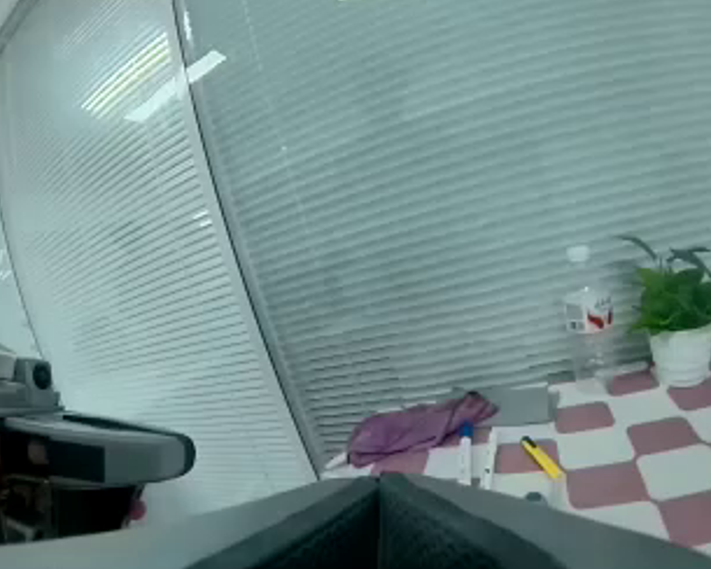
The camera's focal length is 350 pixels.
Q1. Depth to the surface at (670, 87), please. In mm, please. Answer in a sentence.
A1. From where the picture was taken, the surface at (670, 87) is about 413mm away.

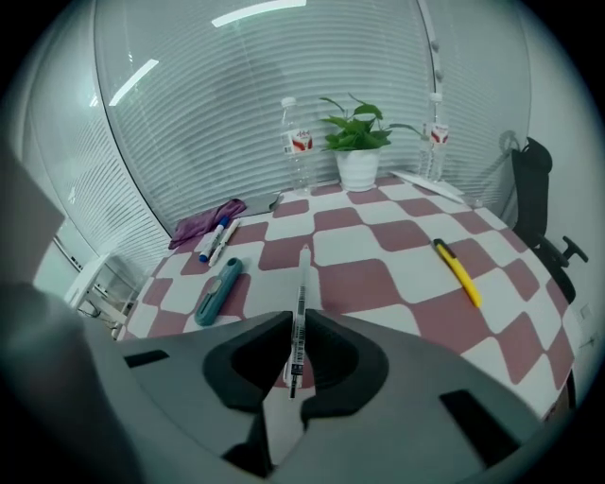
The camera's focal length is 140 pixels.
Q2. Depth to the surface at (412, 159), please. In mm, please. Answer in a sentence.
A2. From where the picture was taken, the surface at (412, 159) is about 374mm away.

